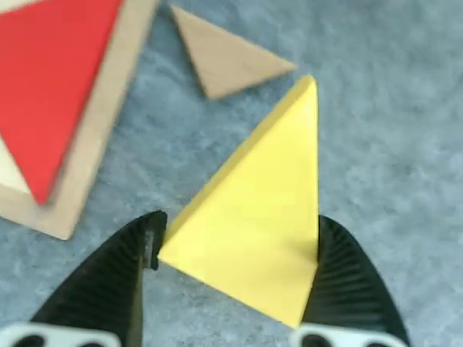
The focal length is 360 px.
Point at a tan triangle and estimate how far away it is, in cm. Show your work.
Location: (224, 59)
Edge pixels: (204, 93), (233, 33)
Apparent size = √((233 − 204)² + (93 − 33)²) = 67 px
Physical size ≈ 2.3 cm
Distance from the camera = focal length × physical size / apparent size = 360 × 2.3 / 67 = 12.4 cm
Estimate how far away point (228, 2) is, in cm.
12.5
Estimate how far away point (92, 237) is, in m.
0.161
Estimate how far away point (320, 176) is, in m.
0.146
